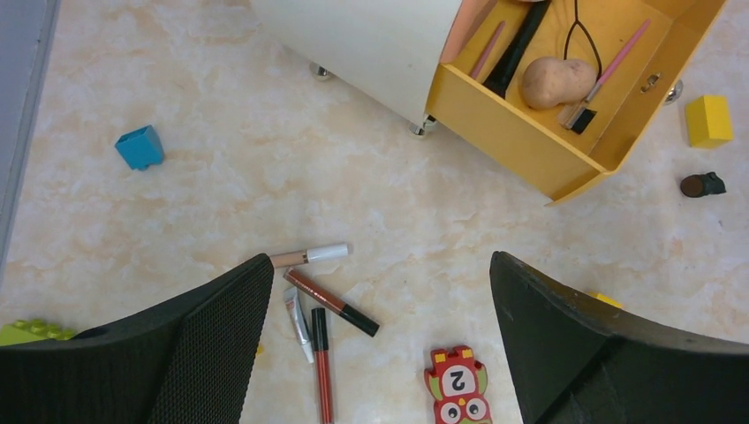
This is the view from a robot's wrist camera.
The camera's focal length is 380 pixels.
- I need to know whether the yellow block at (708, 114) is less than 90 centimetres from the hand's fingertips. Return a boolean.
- true
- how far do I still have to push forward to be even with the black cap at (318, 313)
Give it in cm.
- 7.7 centimetres
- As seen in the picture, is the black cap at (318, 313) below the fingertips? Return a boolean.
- true
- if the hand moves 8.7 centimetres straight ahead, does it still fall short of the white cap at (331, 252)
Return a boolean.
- true
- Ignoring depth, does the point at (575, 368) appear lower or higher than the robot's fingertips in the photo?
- lower
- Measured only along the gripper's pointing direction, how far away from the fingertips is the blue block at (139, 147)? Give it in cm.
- 20.8 centimetres
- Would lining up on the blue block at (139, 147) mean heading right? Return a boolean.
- false
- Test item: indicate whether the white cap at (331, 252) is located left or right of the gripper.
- left
